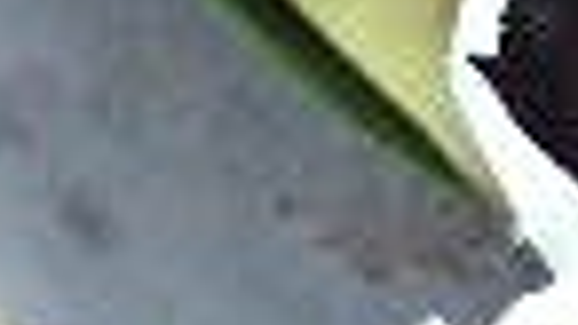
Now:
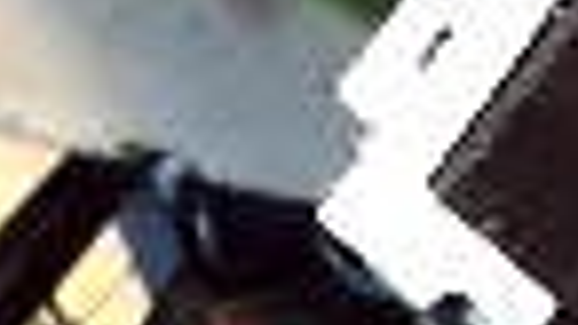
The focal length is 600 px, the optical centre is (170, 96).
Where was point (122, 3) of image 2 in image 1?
out of view
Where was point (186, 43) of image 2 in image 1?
[43, 256]
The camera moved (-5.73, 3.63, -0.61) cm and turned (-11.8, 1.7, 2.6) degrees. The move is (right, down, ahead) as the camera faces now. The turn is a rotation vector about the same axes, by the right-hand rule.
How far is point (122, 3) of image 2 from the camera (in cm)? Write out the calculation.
Same point in image 1: out of view, so can't triangulate
Estimated depth ≈ 23.0 cm
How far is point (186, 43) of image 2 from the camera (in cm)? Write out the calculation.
Same point in image 1: (43, 256)
Lens distortion: small
With the camera's turn undone = (43, 256) rotated by (11.8, -1.7, -2.6) degrees = (33, 135)
Disparity in x = 33 − 186 = -153 px
Pixels from centre = 33 − 170 = -137 px
Depth = (focal length × move right − pixels from centre × move ahead) ÷ disparity = (600 × (-5.73) − (-137) × (-0.61)) ÷ (-153) = (-3438 − 83.57) ÷ (-153) = -3521.57 ÷ (-153) = 23.0 cm
